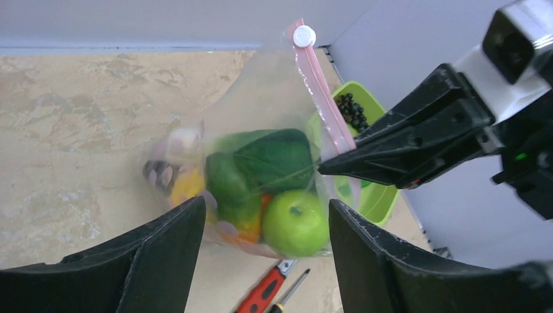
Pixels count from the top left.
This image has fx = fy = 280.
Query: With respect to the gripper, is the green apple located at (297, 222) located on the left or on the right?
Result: The green apple located at (297, 222)? right.
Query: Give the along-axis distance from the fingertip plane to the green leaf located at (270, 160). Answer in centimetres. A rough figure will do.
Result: I'd say 10 cm.
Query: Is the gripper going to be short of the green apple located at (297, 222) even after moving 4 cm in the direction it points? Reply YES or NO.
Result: YES.
